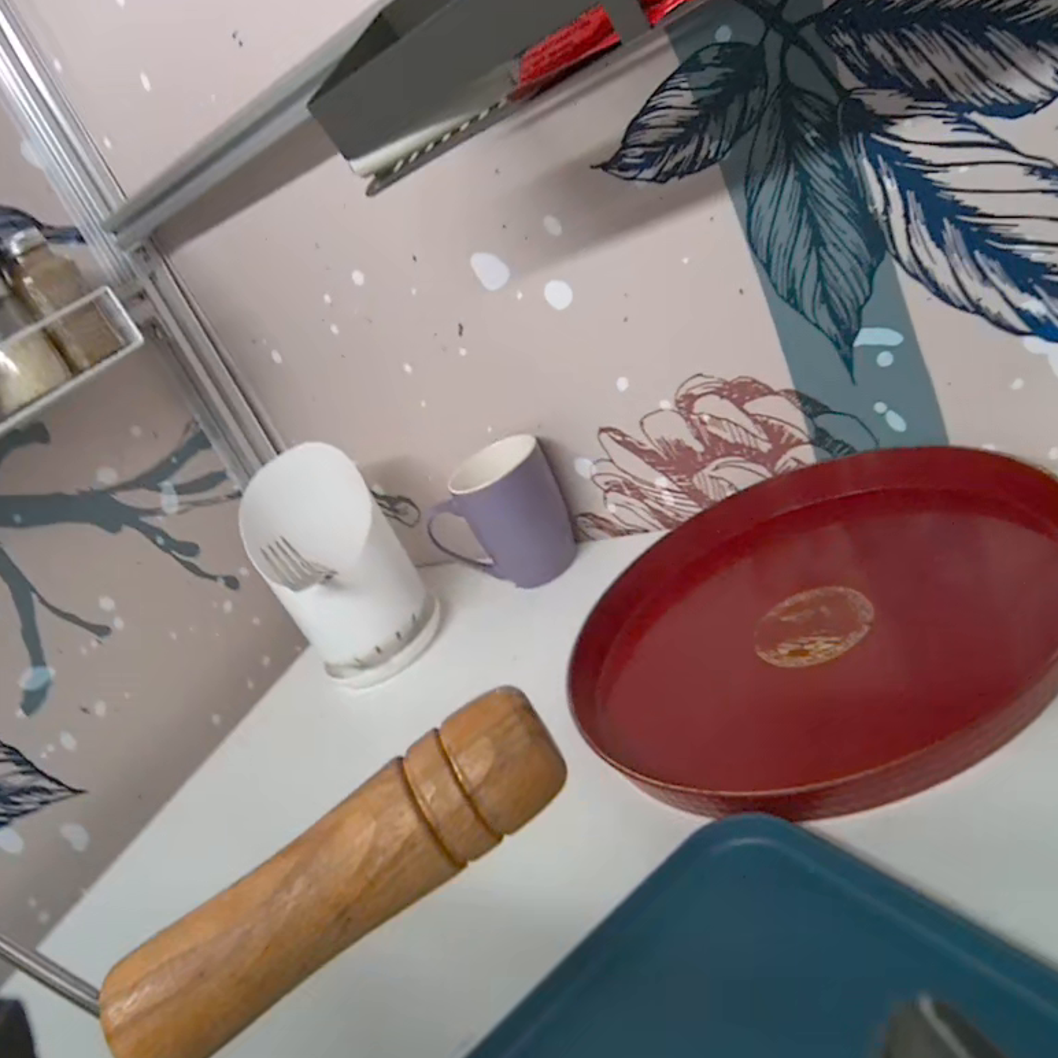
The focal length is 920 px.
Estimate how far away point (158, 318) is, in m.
0.899
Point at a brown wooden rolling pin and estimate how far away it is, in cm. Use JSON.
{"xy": [478, 776], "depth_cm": 19.8}
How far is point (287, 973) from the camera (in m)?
0.204
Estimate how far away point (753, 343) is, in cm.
65.8
